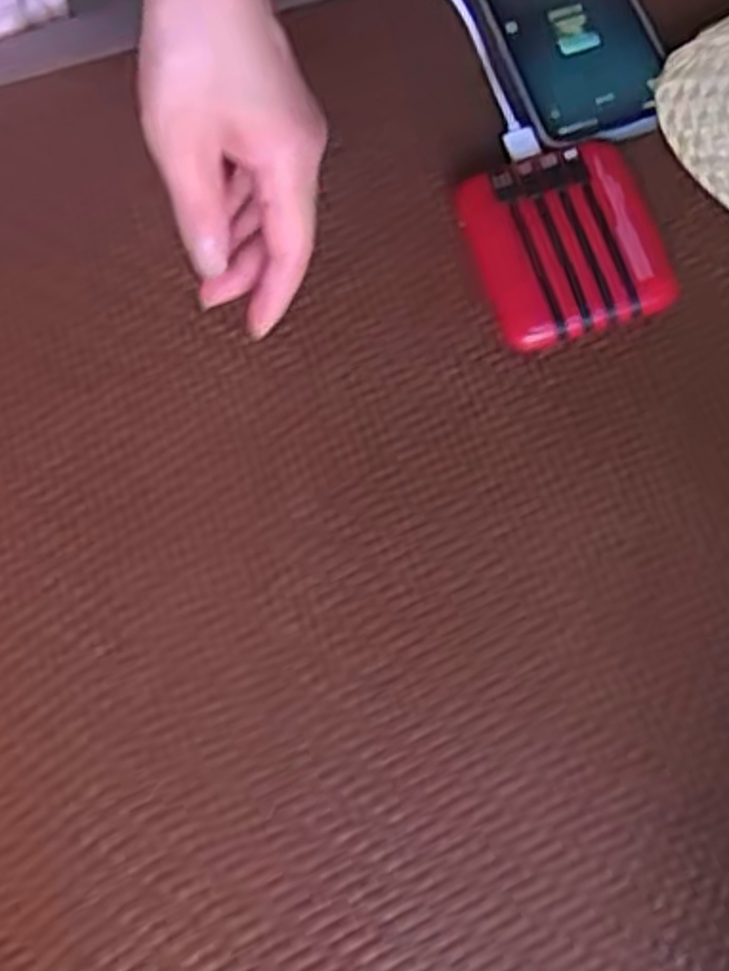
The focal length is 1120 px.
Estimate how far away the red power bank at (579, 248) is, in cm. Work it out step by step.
Opposite edges: (533, 159), (598, 331)
Physical size ≈ 8.7 cm
Apparent size = √((598 − 533)² + (331 − 159)²) = 184 px
Distance = focal length × physical size ÷ apparent size = 1120 × 8.7 ÷ 184 = 53.0 cm
